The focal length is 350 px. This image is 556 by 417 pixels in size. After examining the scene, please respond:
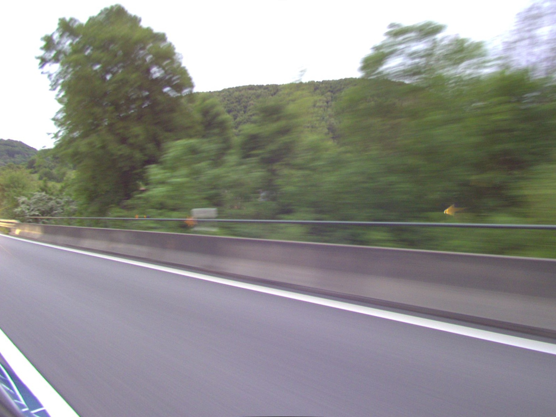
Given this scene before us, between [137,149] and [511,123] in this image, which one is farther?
[137,149]

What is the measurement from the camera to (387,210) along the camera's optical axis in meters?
16.7

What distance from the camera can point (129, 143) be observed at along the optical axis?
2670cm

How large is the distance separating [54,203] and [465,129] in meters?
43.9

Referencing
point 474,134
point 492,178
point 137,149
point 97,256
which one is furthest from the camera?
point 137,149

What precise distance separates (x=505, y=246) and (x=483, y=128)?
26.8 ft

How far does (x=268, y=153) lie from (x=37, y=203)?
37.0 metres

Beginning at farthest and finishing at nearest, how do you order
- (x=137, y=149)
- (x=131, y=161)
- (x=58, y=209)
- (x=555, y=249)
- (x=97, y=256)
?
(x=58, y=209) > (x=131, y=161) > (x=137, y=149) > (x=555, y=249) > (x=97, y=256)

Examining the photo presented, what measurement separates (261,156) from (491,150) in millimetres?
13300

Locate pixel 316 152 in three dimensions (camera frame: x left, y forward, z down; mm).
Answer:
(-2302, 20349, -3195)

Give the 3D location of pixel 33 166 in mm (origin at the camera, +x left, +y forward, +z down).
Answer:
(20305, 29217, -3416)

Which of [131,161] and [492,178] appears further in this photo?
[131,161]

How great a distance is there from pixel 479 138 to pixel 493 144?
4.52m

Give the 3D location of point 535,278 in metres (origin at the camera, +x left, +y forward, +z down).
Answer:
(-3.05, 4.04, 0.80)

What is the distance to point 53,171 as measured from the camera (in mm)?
22360

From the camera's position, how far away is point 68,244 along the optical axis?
15260 millimetres

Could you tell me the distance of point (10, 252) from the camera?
1354 centimetres

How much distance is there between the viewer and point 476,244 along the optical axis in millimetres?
13341

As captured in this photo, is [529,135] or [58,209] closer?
[529,135]

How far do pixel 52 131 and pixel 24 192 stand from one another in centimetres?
1966

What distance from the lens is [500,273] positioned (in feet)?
14.1

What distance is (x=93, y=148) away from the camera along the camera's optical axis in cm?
2205

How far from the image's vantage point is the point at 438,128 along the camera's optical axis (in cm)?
1681
